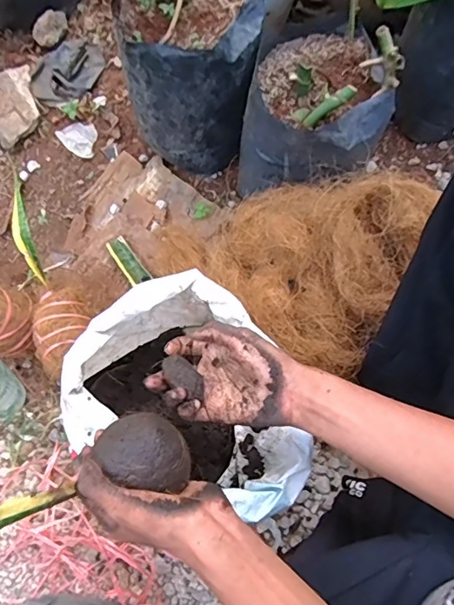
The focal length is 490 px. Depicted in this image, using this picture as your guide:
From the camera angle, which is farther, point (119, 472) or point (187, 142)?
point (187, 142)

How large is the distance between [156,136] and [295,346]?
389mm

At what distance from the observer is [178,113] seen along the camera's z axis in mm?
678

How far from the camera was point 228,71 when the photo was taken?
62.8 centimetres

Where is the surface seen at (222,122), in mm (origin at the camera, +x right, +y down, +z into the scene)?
(-10, -243, 706)

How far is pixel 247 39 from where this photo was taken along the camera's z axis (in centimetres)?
63.4

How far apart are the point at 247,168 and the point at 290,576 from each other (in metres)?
0.535

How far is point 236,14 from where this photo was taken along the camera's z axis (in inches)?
25.80

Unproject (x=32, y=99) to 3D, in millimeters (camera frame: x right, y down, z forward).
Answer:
(-320, -325, 815)

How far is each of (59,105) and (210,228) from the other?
0.343m

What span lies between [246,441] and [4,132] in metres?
0.628

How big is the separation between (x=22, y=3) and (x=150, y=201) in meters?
0.415

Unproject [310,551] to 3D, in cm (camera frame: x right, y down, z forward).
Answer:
(8.0, 24.5, 45.6)

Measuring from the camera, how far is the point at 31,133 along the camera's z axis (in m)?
0.817

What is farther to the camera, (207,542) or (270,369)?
(270,369)

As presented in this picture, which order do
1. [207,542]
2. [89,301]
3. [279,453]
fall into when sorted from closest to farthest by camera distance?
[207,542] < [279,453] < [89,301]

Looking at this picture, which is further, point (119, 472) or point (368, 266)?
point (368, 266)

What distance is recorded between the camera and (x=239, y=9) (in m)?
0.646

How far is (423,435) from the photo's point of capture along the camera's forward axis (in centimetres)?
37.3

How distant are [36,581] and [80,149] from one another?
0.648 metres

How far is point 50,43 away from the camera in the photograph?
85.9 cm

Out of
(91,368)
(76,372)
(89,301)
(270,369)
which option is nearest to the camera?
(270,369)

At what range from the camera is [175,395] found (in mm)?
410
